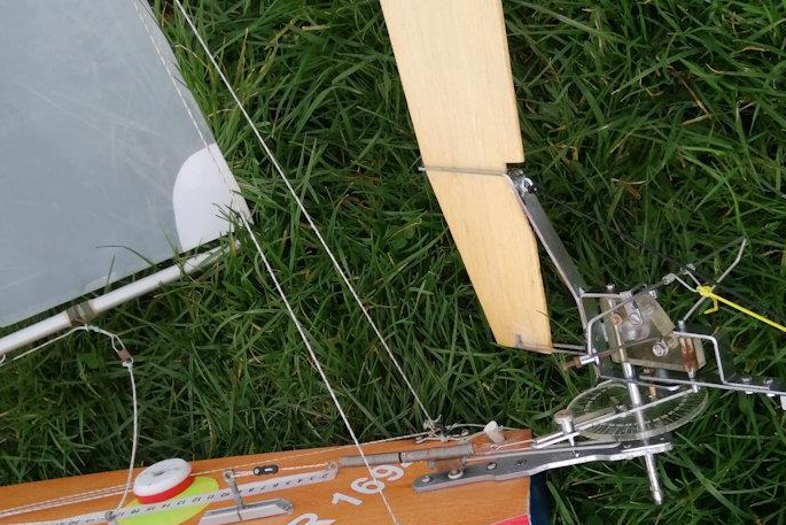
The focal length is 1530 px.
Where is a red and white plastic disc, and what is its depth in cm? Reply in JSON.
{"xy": [162, 480], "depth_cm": 103.0}
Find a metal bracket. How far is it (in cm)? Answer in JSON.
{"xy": [542, 461], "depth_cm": 93.7}
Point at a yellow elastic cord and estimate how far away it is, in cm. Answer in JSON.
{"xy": [764, 319], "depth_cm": 88.7}
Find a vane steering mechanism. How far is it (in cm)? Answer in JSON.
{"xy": [641, 376], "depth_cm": 90.9}
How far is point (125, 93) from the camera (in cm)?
99.8
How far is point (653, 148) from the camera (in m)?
1.000
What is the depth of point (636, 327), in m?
0.904
